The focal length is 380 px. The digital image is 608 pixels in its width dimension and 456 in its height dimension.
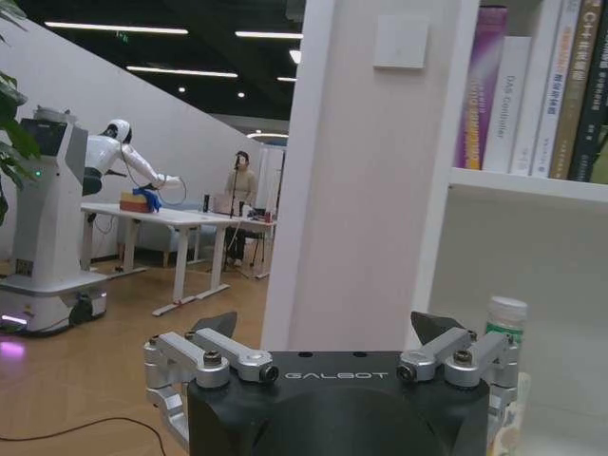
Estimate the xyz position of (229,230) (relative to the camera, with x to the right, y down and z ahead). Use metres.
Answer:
(-0.884, -0.023, 4.386)

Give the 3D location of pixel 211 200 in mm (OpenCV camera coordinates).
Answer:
(-1147, -386, 4585)

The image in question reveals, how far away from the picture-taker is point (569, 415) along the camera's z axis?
59.6 centimetres

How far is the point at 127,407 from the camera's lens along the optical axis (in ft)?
5.472

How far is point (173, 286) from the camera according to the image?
359.5 cm

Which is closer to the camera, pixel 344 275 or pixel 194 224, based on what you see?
pixel 344 275

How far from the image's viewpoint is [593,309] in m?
0.597

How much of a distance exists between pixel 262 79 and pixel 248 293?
13.668ft

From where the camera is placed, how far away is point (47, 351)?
6.696 ft

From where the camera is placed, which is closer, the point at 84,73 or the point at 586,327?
the point at 586,327

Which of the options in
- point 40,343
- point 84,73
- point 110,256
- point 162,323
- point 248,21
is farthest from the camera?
point 248,21

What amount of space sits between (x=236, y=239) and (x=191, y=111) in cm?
210.7

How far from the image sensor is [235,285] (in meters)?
3.942

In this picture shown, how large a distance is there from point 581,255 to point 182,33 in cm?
695.4

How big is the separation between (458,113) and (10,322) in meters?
2.662

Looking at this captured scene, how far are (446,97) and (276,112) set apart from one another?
6119 millimetres

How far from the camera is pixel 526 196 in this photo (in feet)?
1.437

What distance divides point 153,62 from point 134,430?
21.648 feet

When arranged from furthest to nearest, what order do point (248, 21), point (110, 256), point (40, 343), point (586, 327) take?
1. point (248, 21)
2. point (110, 256)
3. point (40, 343)
4. point (586, 327)

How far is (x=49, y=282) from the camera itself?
7.203 feet

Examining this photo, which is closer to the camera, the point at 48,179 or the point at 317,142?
the point at 317,142

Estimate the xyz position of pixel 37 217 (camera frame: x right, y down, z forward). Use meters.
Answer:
(-1.555, -0.088, 2.155)

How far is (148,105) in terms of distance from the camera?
447.0 centimetres
